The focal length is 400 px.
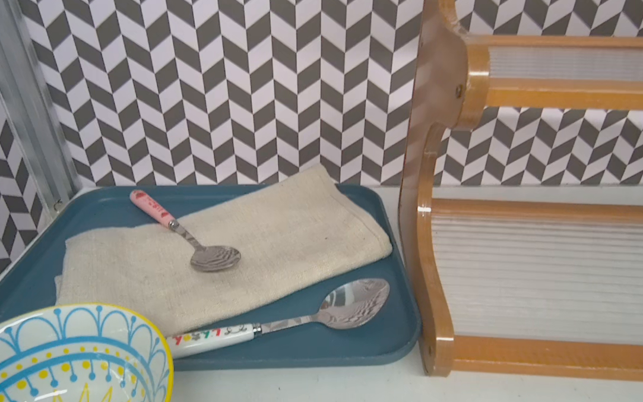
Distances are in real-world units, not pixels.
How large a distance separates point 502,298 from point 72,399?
28.8cm

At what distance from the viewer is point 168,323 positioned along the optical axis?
0.27 m

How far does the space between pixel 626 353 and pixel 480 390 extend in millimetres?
88

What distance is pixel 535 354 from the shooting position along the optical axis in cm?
24.2

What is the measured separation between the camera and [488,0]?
0.41m

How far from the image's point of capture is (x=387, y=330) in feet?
0.89

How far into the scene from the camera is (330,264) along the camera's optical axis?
0.31 m

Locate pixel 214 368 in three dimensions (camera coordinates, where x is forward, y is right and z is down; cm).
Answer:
(24.9, -6.9, 10.2)

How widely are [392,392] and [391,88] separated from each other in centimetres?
30.3

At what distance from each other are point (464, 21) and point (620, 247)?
0.789ft

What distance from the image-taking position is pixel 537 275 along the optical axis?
0.32 m

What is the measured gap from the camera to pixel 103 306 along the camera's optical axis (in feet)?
0.74

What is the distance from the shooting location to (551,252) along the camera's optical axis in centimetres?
33.9

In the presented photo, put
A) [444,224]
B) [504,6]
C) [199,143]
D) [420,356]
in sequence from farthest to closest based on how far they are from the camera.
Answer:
[199,143] > [504,6] > [444,224] > [420,356]

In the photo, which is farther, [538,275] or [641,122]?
[641,122]

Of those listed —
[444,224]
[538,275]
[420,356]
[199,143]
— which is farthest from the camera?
[199,143]

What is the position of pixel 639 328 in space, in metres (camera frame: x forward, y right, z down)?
(0.276, 0.213, 0.081)

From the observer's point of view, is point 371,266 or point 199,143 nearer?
point 371,266

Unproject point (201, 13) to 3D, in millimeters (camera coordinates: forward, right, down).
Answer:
(409, -122, -177)

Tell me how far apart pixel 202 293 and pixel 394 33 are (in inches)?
11.99

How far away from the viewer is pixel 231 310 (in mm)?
282

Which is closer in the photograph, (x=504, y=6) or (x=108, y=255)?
(x=108, y=255)

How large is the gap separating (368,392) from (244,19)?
345mm
